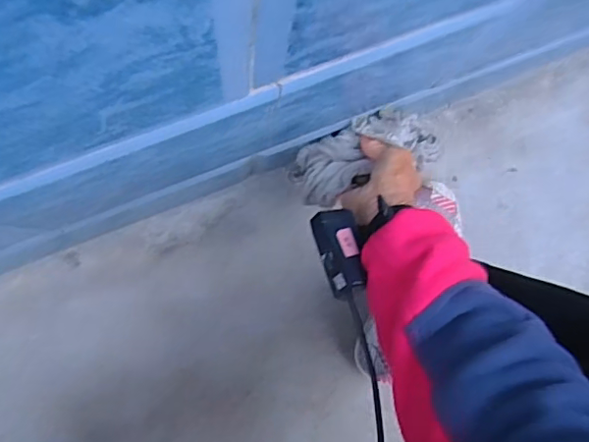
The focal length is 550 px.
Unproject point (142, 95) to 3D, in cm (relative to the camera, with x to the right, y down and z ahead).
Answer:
(-6.7, -5.6, 24.5)

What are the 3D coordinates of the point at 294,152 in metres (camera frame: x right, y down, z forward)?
(0.000, -0.071, 0.577)

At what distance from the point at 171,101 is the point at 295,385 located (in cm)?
47.4

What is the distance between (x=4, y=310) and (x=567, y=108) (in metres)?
0.726

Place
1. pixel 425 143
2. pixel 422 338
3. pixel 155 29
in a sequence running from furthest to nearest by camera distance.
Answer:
pixel 425 143, pixel 422 338, pixel 155 29

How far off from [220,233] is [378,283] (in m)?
0.304

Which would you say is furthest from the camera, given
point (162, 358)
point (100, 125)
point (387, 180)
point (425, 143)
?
point (162, 358)

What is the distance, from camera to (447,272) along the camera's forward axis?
377mm

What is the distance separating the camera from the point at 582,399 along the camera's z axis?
0.961 ft

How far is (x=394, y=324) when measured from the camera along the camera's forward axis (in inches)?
14.53

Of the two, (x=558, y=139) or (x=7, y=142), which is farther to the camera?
(x=558, y=139)

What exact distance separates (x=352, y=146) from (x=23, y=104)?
37.1cm

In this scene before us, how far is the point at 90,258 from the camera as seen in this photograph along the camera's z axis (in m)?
0.641

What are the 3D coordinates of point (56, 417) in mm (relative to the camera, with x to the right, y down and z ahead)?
(-272, 225, 628)

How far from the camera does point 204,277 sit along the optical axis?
0.657 meters

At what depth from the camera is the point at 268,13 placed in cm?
21.8

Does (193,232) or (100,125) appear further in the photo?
(193,232)

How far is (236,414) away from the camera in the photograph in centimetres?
65.3

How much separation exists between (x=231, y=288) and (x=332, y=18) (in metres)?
0.459

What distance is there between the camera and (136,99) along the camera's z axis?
247 millimetres

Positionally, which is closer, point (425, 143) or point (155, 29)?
point (155, 29)

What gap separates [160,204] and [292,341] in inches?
8.86

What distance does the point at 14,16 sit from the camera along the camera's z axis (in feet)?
0.484
